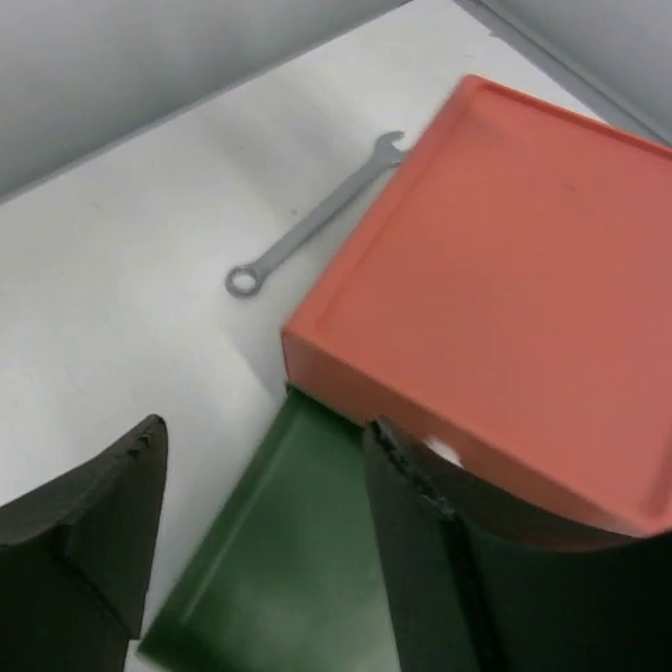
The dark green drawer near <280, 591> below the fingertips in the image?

Yes.

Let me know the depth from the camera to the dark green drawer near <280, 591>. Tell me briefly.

Around 33.9 centimetres.

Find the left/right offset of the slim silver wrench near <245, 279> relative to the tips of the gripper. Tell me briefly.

Probably 1.7 centimetres left.

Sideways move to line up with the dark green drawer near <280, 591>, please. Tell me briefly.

Around 0.7 centimetres right.

